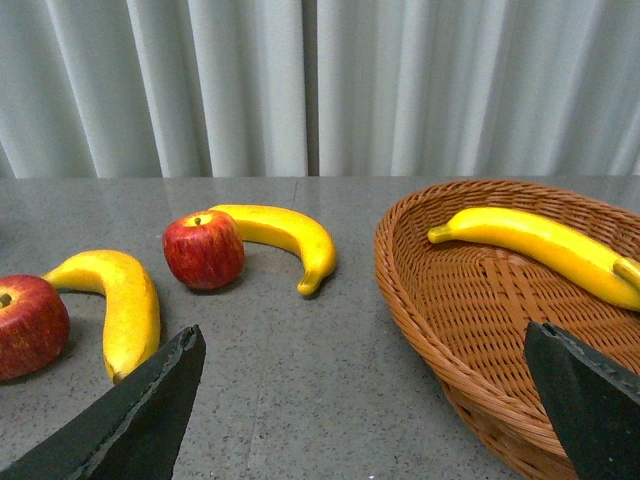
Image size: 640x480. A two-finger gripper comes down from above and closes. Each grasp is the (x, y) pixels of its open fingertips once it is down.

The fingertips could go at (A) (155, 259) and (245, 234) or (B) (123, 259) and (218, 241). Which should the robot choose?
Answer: A

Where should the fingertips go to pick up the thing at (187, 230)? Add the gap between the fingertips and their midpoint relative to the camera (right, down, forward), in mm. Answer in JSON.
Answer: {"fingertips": [[160, 262], [246, 238]], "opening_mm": 84, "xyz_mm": [-109, 5, 376]}

